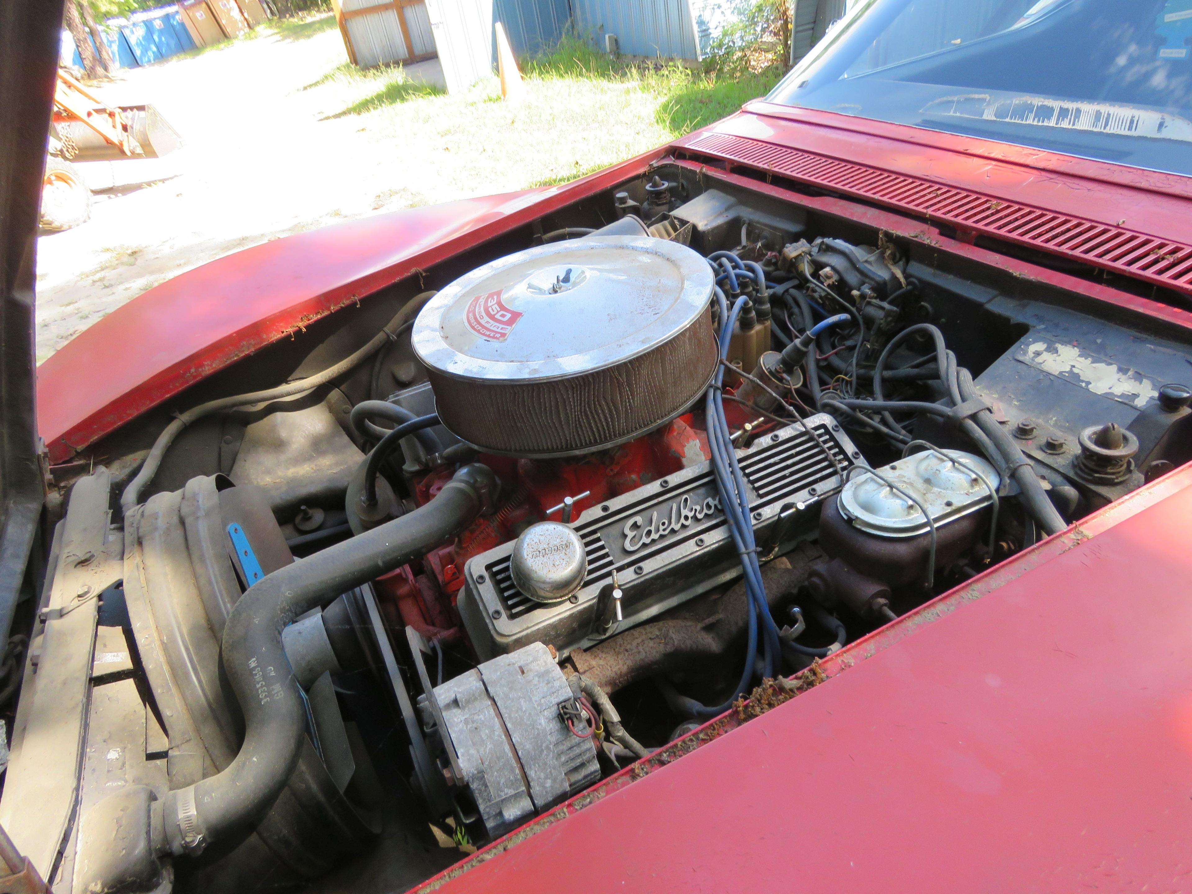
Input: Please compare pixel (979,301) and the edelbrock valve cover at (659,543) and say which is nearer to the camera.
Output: The edelbrock valve cover at (659,543).
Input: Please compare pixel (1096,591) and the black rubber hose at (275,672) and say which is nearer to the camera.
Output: Pixel (1096,591).
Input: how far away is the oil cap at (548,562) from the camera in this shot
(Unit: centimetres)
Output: 70.1 cm.
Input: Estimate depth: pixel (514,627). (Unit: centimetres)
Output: 71.1 cm.
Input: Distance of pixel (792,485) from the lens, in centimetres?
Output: 80.3 cm.
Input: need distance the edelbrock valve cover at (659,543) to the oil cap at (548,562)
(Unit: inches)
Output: 4.7 in.
